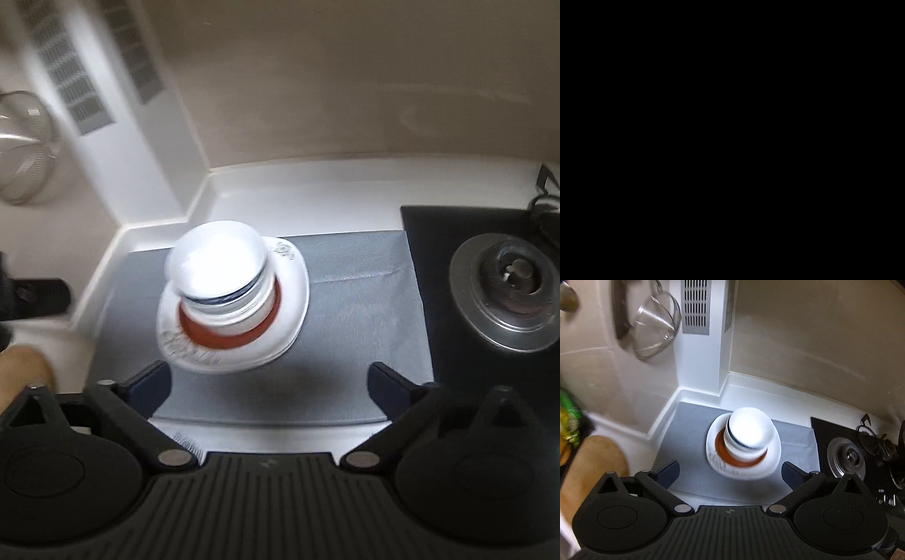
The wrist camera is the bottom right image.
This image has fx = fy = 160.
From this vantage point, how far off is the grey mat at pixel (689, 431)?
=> ~48.4 centimetres
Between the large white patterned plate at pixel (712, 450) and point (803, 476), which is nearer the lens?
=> Point (803, 476)
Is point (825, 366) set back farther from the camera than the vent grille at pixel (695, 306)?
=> Yes
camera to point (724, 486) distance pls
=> ~39.5 centimetres
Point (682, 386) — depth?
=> ~53.7 centimetres
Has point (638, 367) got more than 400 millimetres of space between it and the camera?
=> No
